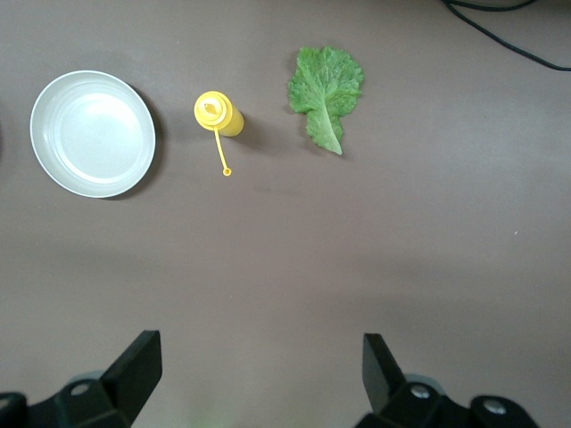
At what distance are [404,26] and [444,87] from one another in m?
0.12

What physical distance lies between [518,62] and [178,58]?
1.795 ft

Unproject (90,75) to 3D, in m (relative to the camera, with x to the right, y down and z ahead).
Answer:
(-0.309, -0.220, 0.536)

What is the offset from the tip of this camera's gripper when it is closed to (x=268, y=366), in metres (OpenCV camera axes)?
(-0.026, 0.220, 0.476)

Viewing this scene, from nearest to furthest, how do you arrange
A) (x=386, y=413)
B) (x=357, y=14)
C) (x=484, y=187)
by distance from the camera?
(x=386, y=413) < (x=357, y=14) < (x=484, y=187)

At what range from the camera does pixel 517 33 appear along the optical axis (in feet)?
1.78

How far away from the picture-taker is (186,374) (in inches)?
25.33

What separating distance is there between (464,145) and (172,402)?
70.4 centimetres

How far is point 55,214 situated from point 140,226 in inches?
5.86

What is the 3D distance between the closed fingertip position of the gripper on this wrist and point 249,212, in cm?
43.7

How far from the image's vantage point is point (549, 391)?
0.65m

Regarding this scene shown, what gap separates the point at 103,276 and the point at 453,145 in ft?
2.13

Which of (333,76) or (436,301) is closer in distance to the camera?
(333,76)

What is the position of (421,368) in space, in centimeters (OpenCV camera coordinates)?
(24.9, 28.6, 63.8)

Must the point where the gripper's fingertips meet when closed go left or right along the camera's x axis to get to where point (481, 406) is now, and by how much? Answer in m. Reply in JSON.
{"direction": "right", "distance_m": 0.065}

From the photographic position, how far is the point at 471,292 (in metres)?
0.61

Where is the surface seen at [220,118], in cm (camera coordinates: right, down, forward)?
(-8.2, -11.9, 42.1)

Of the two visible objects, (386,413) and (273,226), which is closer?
(386,413)

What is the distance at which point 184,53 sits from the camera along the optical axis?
550mm

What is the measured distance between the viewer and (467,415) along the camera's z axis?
10.0 centimetres

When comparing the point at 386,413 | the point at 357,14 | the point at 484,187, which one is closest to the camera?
the point at 386,413

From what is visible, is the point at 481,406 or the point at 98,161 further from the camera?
the point at 98,161

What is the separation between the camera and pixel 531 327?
0.62 m

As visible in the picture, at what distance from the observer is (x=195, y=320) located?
62.5 cm

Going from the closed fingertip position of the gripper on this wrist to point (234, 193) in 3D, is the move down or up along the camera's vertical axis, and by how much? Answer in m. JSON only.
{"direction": "up", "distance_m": 0.096}

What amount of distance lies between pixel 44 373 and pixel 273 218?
525mm

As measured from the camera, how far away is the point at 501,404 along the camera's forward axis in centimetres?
9.5
